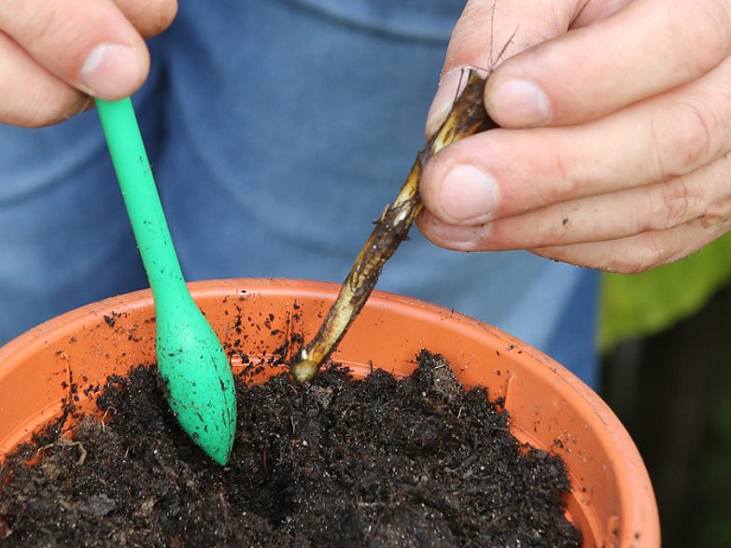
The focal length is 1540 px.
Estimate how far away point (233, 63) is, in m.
0.601
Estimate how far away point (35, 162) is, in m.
0.598
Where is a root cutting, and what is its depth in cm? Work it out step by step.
Position in the image: (390, 231)
Endpoints: (299, 381), (482, 78)
Apparent span = √((482 - 299)² + (381 - 78)²) = 354 px
True span ≈ 9.6 cm
Distance = focal length × true span / apparent span = 1540 × 9.6 / 354 = 41.8 cm
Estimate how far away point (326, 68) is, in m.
0.581
